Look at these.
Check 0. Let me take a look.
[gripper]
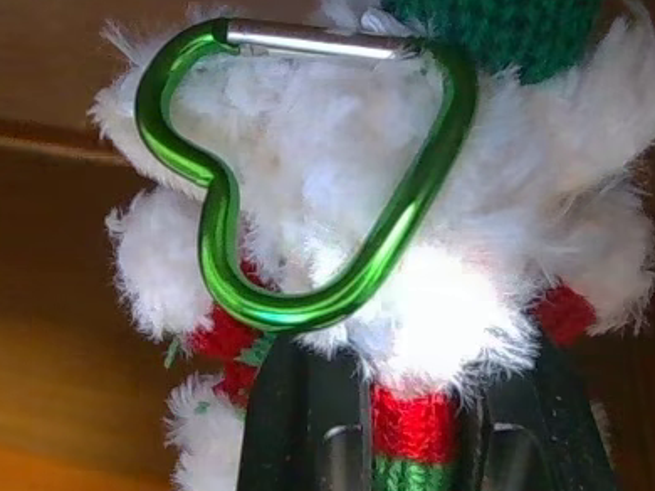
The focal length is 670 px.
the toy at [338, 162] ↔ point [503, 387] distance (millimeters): 32
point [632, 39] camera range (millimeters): 82
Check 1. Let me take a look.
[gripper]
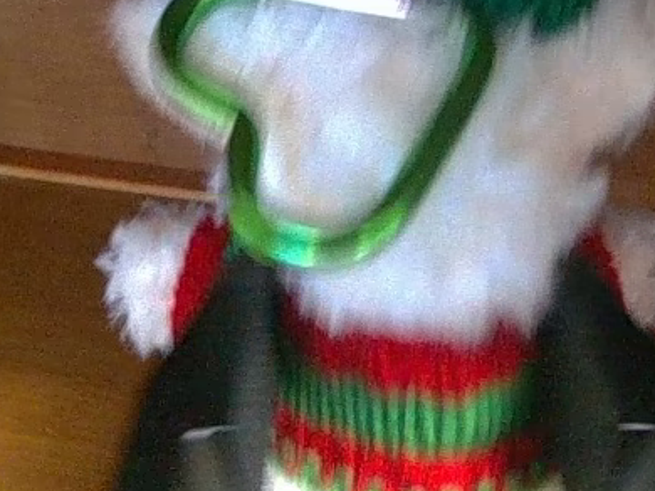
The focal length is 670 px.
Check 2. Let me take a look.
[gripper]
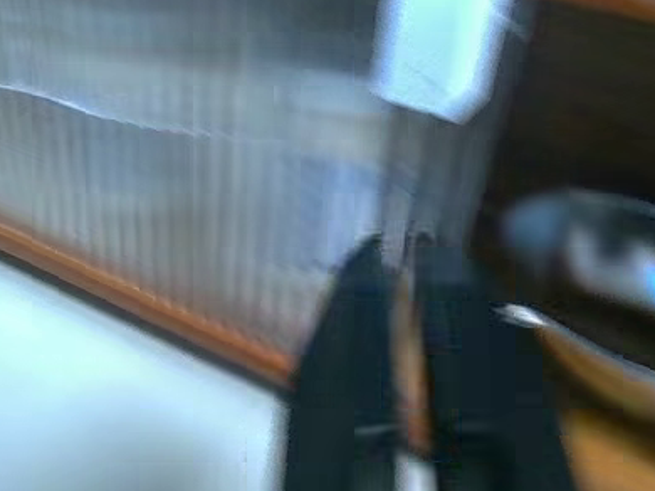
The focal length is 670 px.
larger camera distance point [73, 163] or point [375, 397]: point [73, 163]
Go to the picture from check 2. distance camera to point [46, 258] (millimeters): 318
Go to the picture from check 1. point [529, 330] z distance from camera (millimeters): 82
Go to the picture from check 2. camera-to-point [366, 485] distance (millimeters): 70
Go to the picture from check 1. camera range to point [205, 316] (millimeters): 81
